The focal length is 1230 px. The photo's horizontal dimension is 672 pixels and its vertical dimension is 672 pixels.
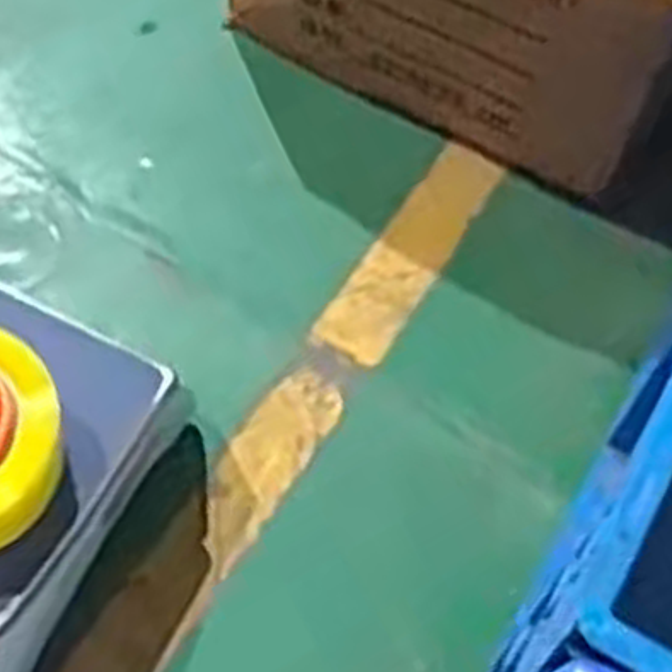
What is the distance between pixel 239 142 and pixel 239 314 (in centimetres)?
17.9

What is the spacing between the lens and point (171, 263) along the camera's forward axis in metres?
0.996

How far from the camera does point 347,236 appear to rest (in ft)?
3.384

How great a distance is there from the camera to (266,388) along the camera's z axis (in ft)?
3.123

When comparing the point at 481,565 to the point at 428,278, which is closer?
the point at 481,565

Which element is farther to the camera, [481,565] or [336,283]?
[336,283]

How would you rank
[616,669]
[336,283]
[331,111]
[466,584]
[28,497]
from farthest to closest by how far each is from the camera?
[331,111], [336,283], [466,584], [28,497], [616,669]

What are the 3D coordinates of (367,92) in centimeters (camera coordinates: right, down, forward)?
(2.9, -22.3, 110.9)

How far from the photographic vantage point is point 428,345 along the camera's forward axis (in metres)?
0.979

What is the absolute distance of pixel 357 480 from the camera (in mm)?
922

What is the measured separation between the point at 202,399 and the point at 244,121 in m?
0.280

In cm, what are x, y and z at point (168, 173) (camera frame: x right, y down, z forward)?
(-14.4, -14.0, 104.7)

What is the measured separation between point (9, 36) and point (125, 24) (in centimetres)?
10.7

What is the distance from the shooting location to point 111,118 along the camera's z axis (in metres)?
1.072

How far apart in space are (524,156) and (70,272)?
1.331 feet

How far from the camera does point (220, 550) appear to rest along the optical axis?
87.9 cm

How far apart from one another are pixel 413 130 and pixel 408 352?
0.236m

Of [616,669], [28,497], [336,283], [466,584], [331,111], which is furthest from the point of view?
[331,111]

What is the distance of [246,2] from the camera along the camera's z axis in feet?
3.685

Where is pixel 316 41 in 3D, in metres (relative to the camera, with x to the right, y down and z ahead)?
(-0.018, -0.270, 1.107)

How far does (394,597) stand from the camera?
886 millimetres

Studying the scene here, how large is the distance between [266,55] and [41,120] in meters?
0.216

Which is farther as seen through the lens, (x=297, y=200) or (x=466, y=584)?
(x=297, y=200)
